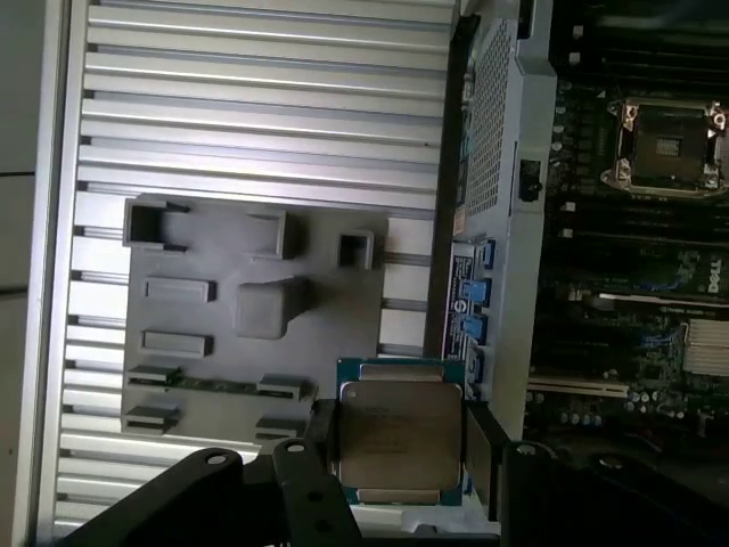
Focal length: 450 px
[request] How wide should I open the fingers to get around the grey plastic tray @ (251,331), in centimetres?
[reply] 21.6
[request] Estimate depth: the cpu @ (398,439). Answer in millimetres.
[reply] 157
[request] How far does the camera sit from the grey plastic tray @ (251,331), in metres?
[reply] 0.247
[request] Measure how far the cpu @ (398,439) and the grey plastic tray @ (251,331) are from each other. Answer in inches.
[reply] 4.7
